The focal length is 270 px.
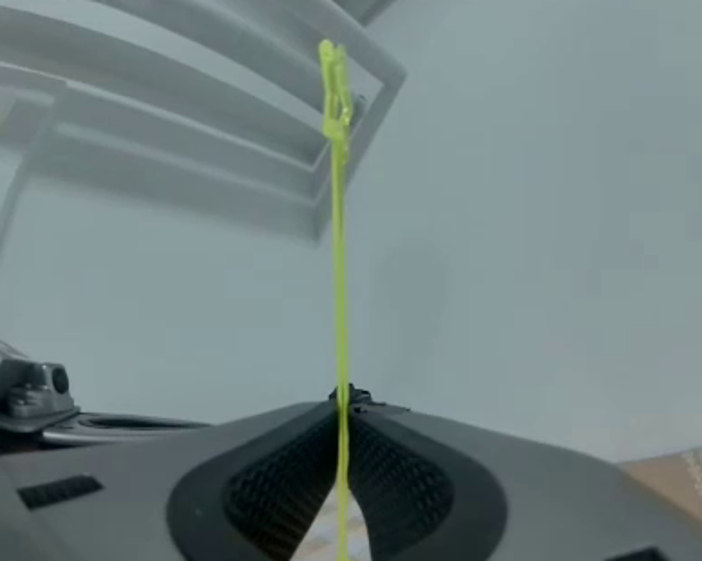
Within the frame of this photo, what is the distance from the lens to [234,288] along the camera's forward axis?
0.745 meters

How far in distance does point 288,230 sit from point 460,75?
0.735 m

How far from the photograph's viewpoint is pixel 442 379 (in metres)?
0.599

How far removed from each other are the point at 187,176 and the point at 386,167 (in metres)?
0.618

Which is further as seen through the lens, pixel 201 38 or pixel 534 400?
pixel 201 38

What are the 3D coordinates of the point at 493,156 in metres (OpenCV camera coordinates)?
(0.331, -0.282, 0.556)

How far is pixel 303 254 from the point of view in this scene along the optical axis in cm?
95.1

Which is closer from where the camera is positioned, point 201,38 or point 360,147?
point 201,38

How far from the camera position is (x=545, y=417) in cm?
43.3

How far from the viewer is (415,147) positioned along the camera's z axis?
72.0 cm

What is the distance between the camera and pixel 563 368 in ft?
1.392

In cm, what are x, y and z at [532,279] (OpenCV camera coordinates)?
(35.8, 0.2, 48.5)

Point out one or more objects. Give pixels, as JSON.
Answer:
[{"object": "stick", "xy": [339, 257]}]

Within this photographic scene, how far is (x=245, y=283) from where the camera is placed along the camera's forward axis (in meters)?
0.774

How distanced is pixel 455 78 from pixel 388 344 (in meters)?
0.769

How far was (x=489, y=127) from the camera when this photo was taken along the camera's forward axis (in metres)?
0.563

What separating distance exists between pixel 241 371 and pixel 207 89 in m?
0.921

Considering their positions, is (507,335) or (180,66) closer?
(507,335)
